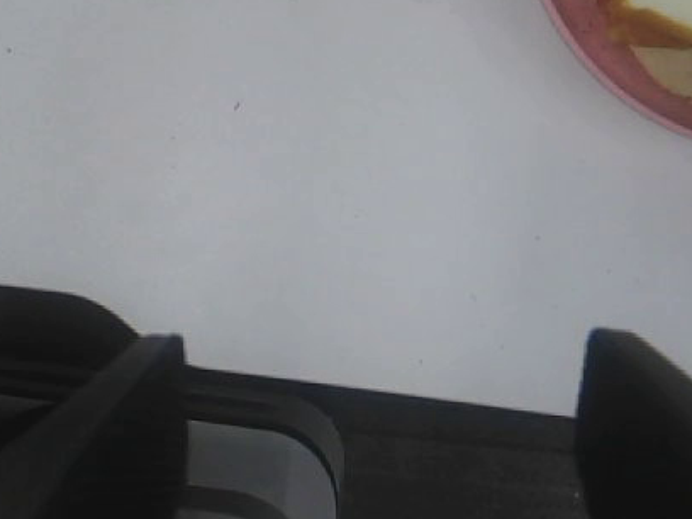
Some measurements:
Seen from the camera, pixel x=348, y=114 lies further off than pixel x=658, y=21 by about 5.5cm.
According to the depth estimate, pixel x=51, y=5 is 36.6cm from the camera.
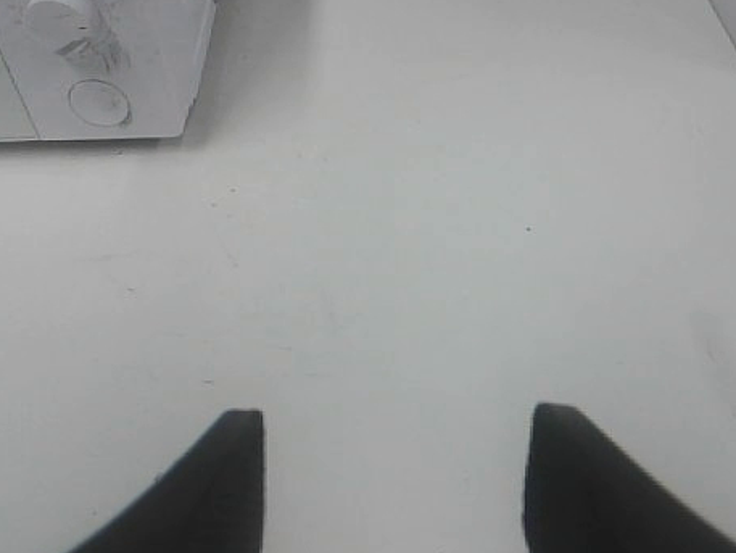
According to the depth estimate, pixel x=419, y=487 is 38.5cm from the camera.
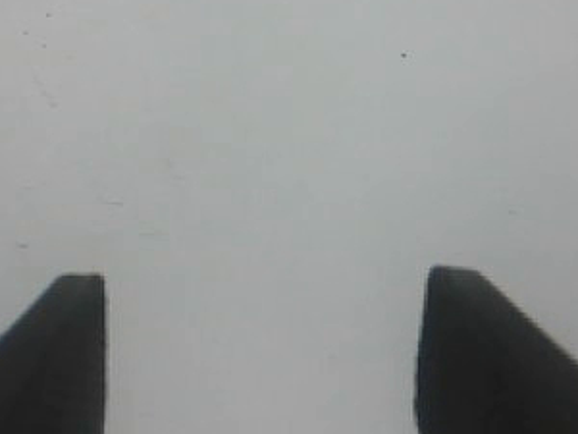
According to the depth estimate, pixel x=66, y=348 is 9.8cm from the camera.
